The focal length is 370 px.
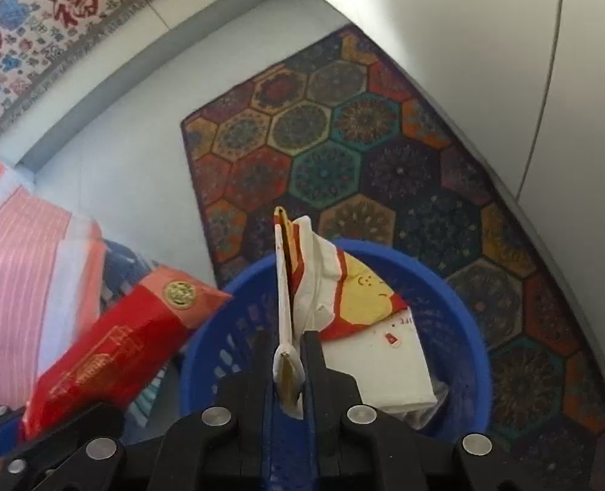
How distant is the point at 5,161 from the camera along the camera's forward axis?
88.2 centimetres

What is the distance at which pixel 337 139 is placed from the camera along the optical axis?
25.26 inches

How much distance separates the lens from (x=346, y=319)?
0.427 feet

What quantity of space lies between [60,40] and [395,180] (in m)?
0.880

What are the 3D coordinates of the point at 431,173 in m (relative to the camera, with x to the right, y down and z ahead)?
(0.207, -0.114, 0.559)

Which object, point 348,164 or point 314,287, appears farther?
point 348,164

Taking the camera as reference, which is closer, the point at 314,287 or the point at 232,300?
the point at 314,287

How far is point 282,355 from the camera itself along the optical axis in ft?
0.342

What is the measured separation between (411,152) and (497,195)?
161mm

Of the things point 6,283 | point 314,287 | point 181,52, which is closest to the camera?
point 314,287

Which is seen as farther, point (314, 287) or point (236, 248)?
point (236, 248)

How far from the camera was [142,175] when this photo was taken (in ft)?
2.580

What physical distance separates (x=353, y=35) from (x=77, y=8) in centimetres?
67.4

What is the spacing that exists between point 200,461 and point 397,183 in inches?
21.95

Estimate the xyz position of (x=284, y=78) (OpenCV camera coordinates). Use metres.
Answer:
(-0.037, -0.363, 0.747)

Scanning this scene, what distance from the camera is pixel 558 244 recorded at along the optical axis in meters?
0.335

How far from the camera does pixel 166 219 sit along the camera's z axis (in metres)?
0.710

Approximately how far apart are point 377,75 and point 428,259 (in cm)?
38.9

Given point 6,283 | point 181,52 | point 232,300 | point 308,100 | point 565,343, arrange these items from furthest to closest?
1. point 181,52
2. point 308,100
3. point 565,343
4. point 232,300
5. point 6,283

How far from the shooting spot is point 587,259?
282 millimetres

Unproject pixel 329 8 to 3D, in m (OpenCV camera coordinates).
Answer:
(0.077, -0.604, 0.801)

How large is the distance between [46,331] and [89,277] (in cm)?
5.9

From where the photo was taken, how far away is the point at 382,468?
6.2 cm
